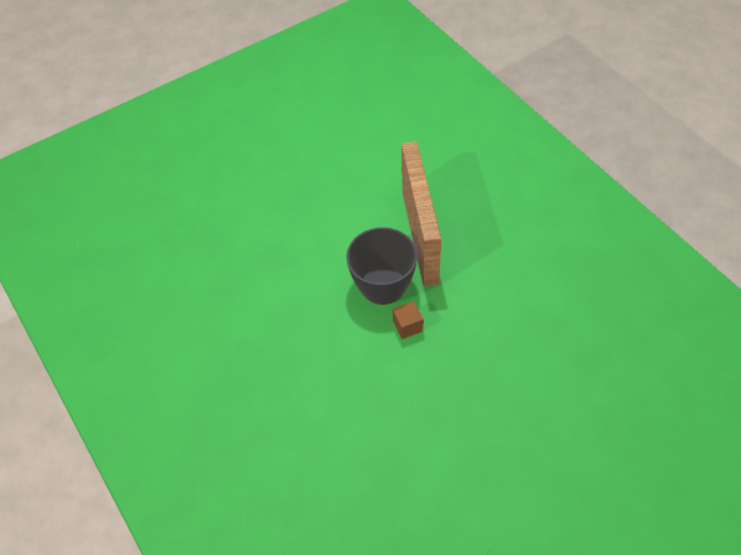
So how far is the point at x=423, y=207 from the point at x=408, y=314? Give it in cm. 13.3 cm
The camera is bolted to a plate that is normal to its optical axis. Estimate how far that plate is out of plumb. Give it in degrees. 56°
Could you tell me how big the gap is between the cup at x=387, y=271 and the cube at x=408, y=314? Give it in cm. 1.6 cm
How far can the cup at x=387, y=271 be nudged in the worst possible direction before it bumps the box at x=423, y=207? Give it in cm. 0.7 cm
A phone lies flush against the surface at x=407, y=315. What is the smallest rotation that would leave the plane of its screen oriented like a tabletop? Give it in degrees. 0°
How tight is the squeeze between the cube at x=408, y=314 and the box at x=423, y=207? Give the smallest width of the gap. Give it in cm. 4.1 cm
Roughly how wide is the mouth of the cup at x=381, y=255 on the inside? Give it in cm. 8.2 cm
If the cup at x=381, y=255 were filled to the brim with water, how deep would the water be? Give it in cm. 6.5 cm
